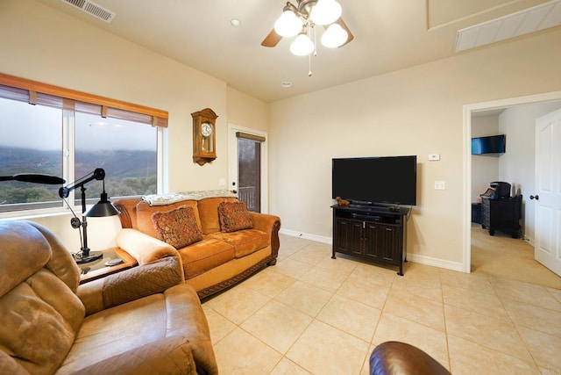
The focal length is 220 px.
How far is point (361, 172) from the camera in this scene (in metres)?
3.19

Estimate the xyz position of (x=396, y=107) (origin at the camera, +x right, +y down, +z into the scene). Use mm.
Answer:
(1716, -1178, 3178)

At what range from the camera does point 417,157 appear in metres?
3.04

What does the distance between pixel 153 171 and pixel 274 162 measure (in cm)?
232

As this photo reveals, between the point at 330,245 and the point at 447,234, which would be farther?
the point at 330,245

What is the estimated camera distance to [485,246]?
3705mm

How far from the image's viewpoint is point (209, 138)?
332cm

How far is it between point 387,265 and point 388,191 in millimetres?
1017

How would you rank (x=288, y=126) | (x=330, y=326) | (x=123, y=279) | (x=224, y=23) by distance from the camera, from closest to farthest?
(x=123, y=279)
(x=330, y=326)
(x=224, y=23)
(x=288, y=126)

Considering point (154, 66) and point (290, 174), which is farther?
point (290, 174)

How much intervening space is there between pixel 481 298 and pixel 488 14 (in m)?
2.73

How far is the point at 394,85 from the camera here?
3.18m

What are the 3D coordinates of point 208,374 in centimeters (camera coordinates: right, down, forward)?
(-31, 80, 93)

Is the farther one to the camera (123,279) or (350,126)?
(350,126)

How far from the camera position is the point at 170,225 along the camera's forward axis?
2.24 meters

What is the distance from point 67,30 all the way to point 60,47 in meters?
0.19

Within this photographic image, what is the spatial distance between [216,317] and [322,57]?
10.5 feet

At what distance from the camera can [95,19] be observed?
7.00 ft

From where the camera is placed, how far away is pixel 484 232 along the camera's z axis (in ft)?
14.8

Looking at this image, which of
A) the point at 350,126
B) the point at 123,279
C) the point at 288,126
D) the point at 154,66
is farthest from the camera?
the point at 288,126

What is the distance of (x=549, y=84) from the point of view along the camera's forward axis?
7.62 feet

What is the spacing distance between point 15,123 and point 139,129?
1043mm

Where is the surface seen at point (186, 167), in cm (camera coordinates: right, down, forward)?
(-137, -29, 312)
